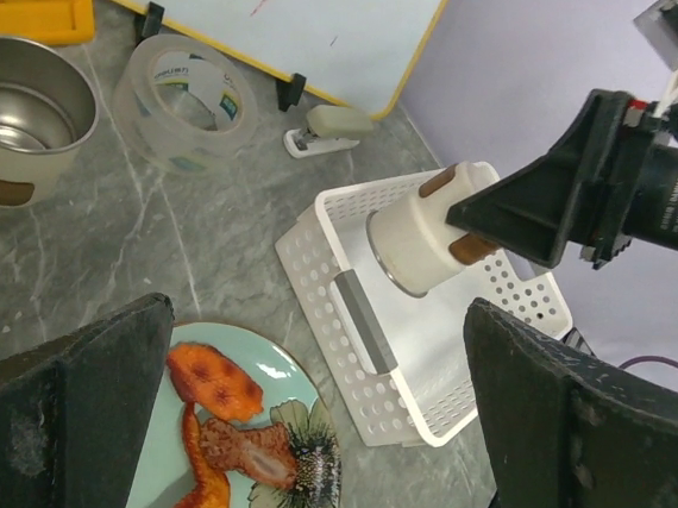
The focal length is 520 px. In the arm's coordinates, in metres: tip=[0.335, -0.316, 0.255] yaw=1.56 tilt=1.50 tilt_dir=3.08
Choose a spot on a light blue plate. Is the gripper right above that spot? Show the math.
Light blue plate: at (164, 481)
Where the gripper would land: (89, 447)
Error right in the image ≈ 0.046 m
Error up in the image ≈ -0.015 m
Image right, in the arm's axes = (cos(yaw), sin(yaw)) = (cos(1.56), sin(1.56)) = (0.011, 1.000)
Image up, in the arm's axes = (-sin(yaw), cos(yaw)) = (-1.000, 0.011)
Move = error right × image right + error up × image up = 0.046 × (0.011, 1.000) + (-0.015) × (-1.000, 0.011) = (0.016, 0.046) m
Target = tip + move = (0.335, -0.316) + (0.016, 0.046) = (0.351, -0.270) m
Distance to move = √(0.016² + 0.046²) = 0.049 m
Lined up (within 0.02 m)? 0.049 ≥ 0.02, so no
